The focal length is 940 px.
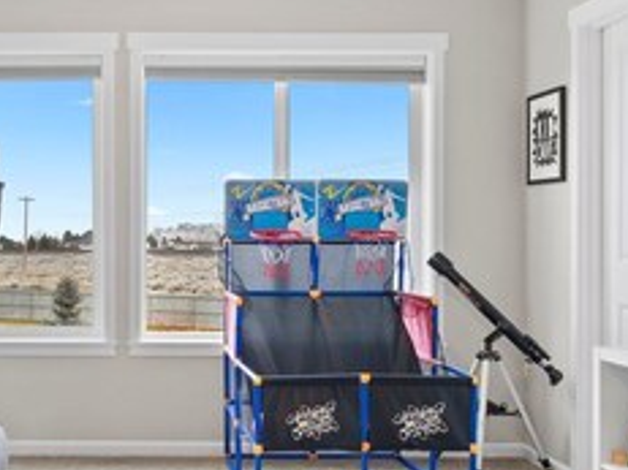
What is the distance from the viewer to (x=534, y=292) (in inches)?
195

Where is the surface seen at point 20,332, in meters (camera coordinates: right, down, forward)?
(-1.52, 0.51, 4.69)

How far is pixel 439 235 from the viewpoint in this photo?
16.3 feet

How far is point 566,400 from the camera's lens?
463 centimetres

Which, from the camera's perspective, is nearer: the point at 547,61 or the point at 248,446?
the point at 248,446

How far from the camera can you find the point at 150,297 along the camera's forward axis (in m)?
4.83

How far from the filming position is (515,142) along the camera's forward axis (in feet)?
16.6

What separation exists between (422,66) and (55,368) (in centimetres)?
244

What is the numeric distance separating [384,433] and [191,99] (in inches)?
80.3

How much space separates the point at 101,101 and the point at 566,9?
2.22 meters

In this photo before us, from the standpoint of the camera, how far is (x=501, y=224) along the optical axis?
5055 mm

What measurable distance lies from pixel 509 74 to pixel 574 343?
142cm

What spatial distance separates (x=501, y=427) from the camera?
5.04m

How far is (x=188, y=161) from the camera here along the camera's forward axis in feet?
15.9

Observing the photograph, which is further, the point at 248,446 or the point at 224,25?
the point at 224,25

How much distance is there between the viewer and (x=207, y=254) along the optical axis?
4.94 meters

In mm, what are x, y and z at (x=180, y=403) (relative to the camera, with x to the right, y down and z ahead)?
(-685, 857, 4735)

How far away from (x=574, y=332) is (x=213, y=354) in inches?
65.7

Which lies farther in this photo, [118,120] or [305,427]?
[118,120]

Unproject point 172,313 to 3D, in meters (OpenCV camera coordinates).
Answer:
(-0.75, 0.41, 4.87)

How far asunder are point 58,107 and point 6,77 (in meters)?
0.31
